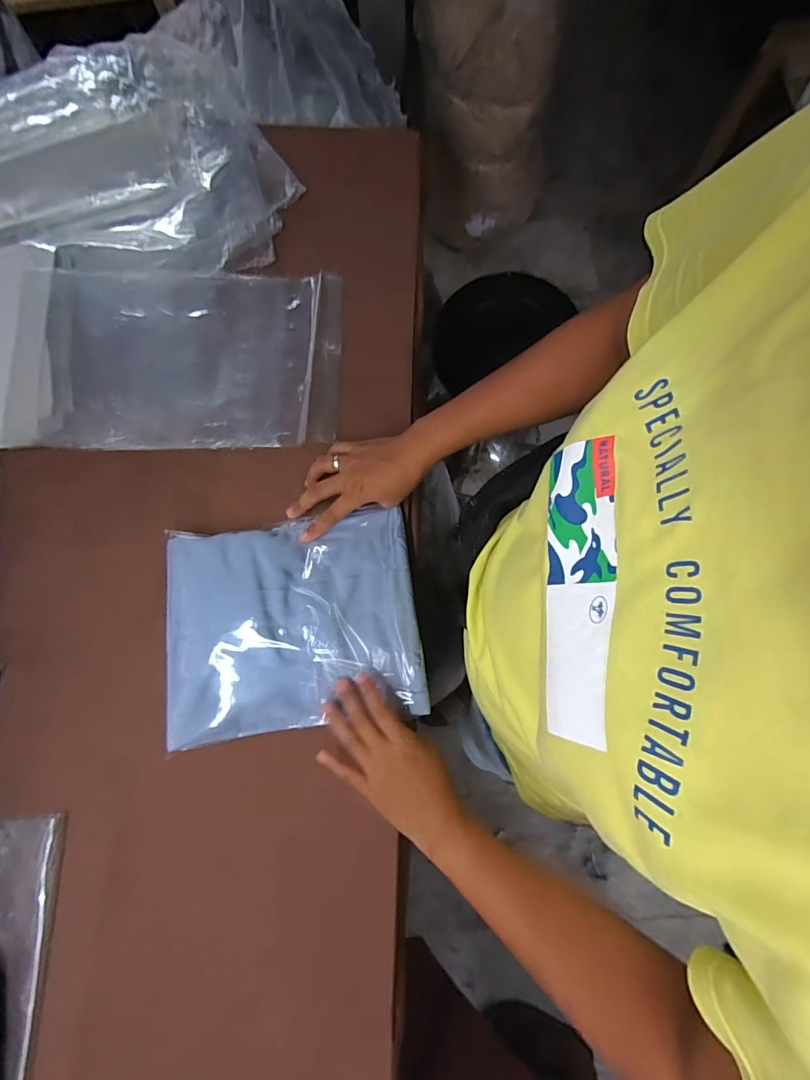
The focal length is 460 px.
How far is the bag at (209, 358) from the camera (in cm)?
55.8
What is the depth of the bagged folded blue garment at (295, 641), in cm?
46.7
